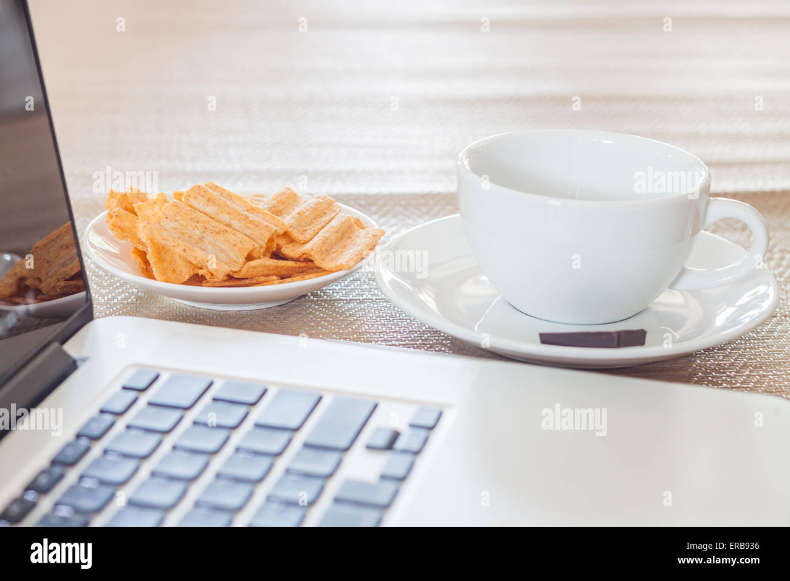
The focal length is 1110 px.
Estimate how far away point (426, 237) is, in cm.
47.0
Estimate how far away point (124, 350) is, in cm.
36.4
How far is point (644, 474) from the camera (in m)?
0.322
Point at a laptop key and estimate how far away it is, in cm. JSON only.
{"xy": [340, 423], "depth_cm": 33.1}
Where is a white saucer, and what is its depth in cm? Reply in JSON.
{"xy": [518, 332], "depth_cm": 40.8}
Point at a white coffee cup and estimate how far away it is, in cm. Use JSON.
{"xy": [592, 222], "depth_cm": 38.4}
